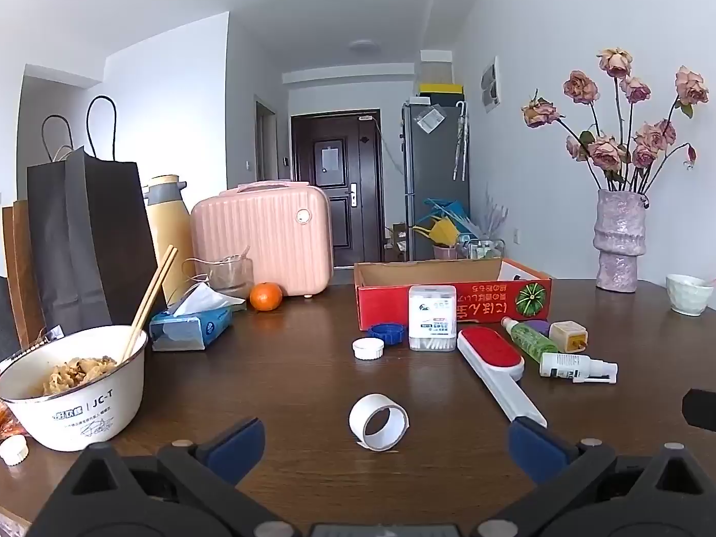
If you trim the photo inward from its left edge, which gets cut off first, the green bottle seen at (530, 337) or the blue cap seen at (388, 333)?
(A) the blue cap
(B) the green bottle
A
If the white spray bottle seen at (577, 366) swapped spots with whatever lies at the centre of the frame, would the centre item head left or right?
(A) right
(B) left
A
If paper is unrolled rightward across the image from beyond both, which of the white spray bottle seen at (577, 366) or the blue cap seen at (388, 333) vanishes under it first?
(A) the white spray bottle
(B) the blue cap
B
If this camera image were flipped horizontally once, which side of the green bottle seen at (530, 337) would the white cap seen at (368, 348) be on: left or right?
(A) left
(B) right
B
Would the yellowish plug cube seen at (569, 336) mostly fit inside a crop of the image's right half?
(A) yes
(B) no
A
